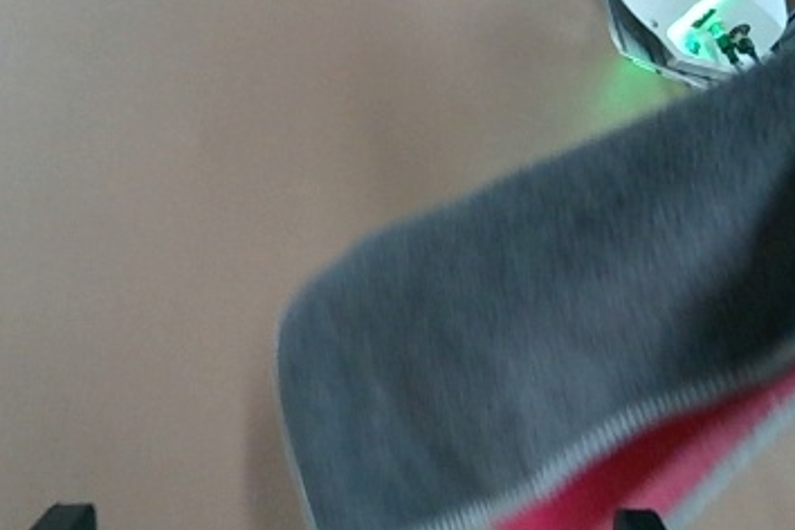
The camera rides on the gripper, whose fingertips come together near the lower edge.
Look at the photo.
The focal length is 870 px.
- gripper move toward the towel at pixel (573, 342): 5.6 centimetres right, 1.2 centimetres up, 8.8 centimetres forward
